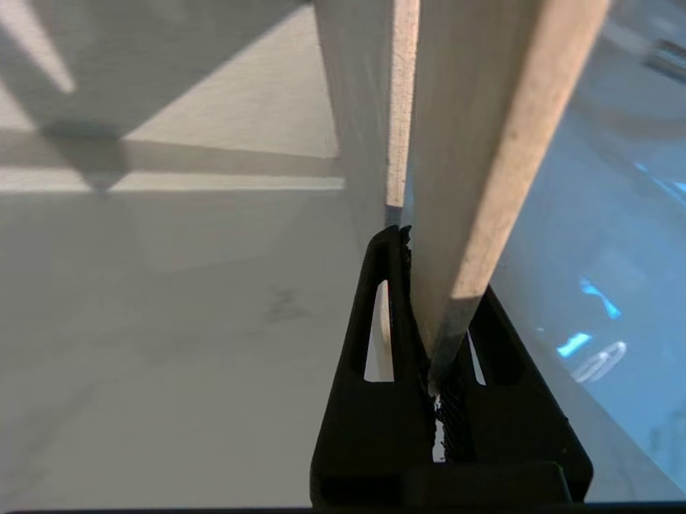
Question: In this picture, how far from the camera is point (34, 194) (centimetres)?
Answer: 33.4

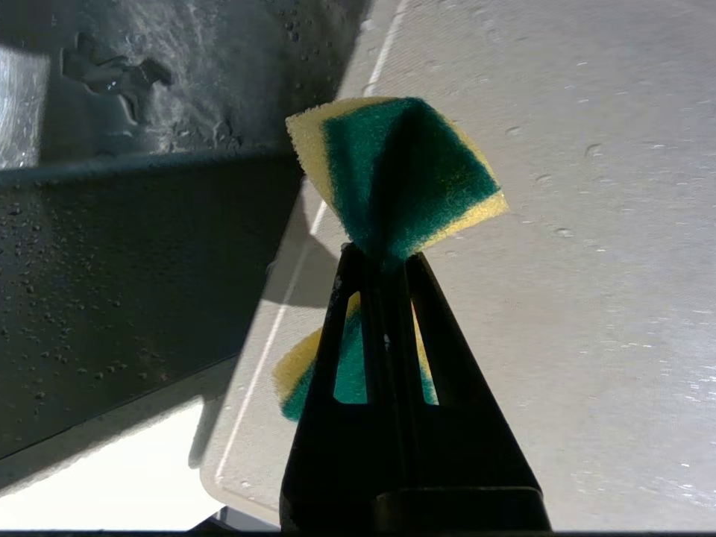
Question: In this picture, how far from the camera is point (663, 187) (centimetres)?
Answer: 16.5

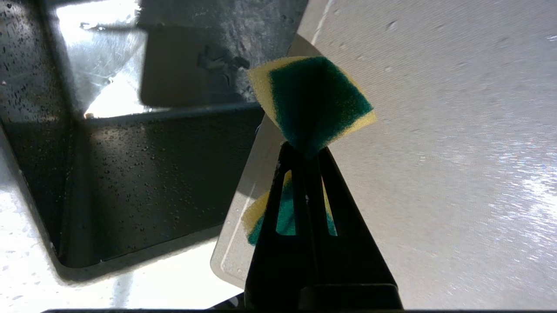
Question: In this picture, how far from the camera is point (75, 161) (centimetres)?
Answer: 28.5

